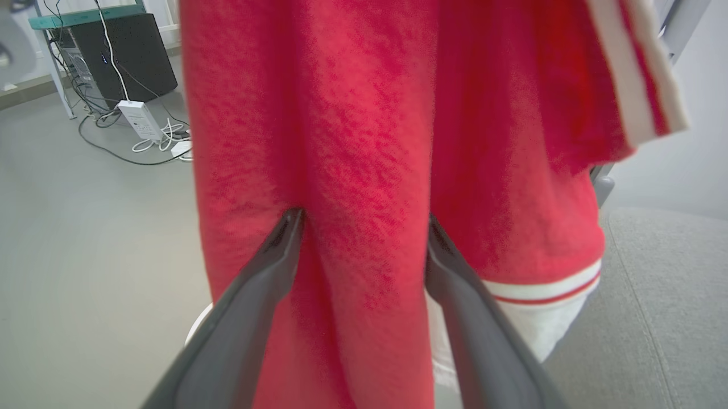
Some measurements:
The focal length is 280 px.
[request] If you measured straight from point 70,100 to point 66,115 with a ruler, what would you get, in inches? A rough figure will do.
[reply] That's roughly 6 in.
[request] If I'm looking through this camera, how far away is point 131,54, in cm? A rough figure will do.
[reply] Looks like 154 cm.
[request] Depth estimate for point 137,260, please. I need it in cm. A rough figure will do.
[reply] Close to 73 cm.
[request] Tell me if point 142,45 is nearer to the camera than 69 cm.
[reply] no
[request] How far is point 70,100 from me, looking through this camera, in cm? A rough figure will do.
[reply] The depth is 160 cm.
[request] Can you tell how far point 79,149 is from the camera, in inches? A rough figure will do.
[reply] Around 48 in.
